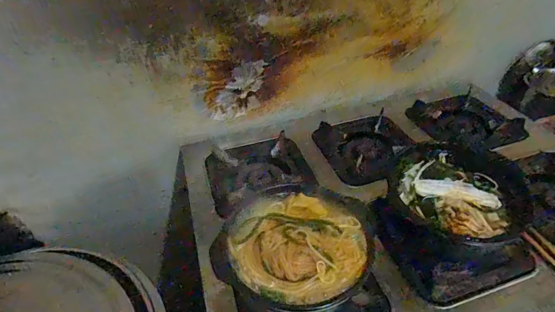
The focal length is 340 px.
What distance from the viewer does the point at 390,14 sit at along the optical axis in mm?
682

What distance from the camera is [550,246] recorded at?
479mm

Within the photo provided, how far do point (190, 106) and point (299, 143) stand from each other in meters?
0.228

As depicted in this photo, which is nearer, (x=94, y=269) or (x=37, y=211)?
(x=94, y=269)

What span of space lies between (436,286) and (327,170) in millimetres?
260

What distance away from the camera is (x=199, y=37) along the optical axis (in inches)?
22.62

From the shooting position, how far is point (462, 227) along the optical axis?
43.0 centimetres

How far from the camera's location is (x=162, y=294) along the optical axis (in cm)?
57.8

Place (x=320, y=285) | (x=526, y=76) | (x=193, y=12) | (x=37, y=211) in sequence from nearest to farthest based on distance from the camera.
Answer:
(x=320, y=285)
(x=193, y=12)
(x=37, y=211)
(x=526, y=76)

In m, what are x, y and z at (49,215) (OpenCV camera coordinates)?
(-0.477, 0.125, 0.705)

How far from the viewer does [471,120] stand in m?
0.716

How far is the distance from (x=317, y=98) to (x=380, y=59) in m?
0.163

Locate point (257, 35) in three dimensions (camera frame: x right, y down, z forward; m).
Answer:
(-0.035, -0.215, 0.601)

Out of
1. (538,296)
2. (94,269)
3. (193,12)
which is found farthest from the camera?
(94,269)

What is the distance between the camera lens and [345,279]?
35.7cm

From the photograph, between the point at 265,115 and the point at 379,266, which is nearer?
the point at 379,266

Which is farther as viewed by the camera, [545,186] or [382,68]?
[382,68]

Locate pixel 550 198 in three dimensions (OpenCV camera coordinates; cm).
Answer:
(44.6, 6.9, 55.1)

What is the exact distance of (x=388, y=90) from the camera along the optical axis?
78.9cm

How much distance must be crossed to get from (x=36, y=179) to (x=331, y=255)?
2.024 feet

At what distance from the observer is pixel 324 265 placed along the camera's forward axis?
367 mm

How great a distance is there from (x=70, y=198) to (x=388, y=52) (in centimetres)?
75.0

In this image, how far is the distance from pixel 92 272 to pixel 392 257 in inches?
20.01
